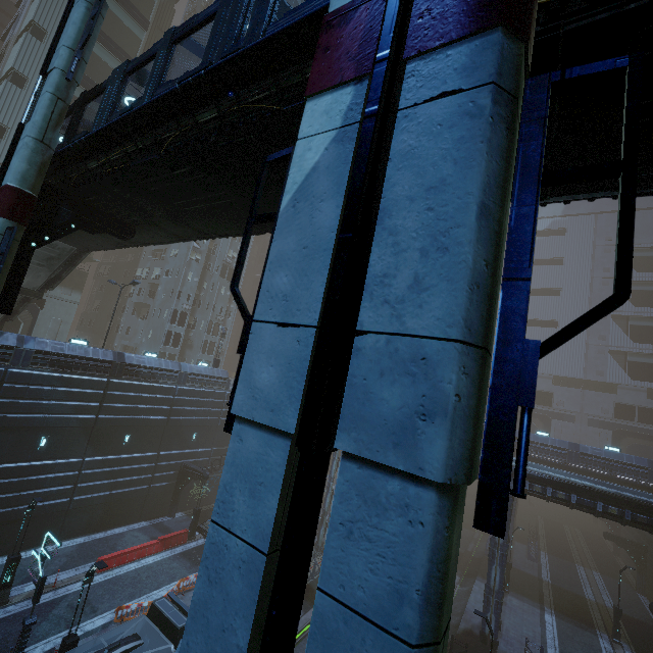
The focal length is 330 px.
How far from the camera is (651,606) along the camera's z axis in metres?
22.2

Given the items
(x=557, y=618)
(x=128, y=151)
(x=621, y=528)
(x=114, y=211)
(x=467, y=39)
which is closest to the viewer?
(x=467, y=39)

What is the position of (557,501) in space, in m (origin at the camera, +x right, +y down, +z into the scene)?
(15.70, 11.89, 22.19)

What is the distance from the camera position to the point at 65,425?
23.4 metres

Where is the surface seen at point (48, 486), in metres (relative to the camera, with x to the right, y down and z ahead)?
(-19.41, 11.15, 22.80)

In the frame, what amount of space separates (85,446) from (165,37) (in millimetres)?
26789

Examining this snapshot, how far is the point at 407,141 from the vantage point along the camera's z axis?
275 centimetres

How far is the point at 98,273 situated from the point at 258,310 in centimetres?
6502

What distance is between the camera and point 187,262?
45656 millimetres

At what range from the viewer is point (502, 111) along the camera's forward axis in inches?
97.8

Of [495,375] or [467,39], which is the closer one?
[495,375]

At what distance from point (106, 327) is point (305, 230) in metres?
60.4

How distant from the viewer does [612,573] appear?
126 ft

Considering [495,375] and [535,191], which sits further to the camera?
[535,191]

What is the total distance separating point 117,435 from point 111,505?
578 cm

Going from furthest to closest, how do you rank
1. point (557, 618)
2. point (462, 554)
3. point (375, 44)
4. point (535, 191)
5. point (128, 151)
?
point (462, 554), point (557, 618), point (128, 151), point (375, 44), point (535, 191)

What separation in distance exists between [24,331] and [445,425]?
4799 centimetres

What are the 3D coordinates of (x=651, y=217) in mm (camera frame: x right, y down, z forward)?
(54835, -18336, 55094)

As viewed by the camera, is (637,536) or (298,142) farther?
(637,536)

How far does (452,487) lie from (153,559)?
30.3m

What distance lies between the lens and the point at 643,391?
1988 inches

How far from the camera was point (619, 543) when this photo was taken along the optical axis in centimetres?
3603

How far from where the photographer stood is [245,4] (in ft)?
24.8
